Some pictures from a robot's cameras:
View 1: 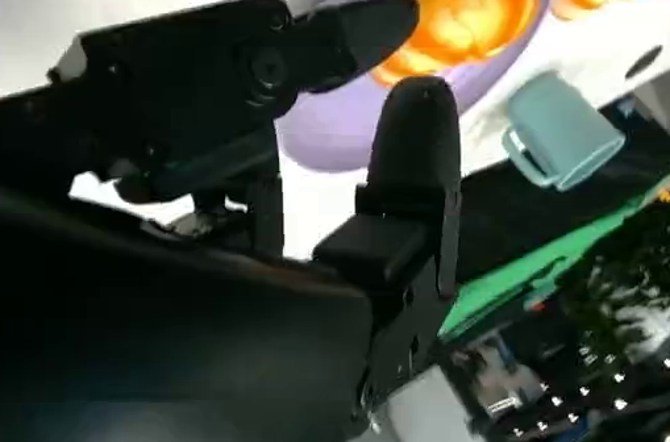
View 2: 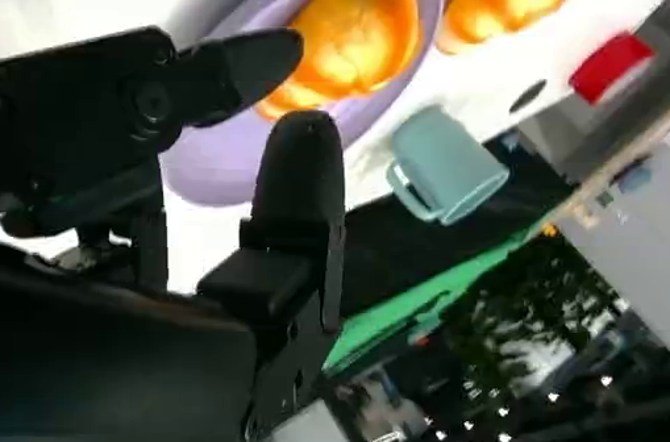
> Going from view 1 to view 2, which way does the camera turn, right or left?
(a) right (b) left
a
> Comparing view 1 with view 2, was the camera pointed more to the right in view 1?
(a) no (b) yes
a
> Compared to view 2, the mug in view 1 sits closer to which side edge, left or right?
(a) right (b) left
a
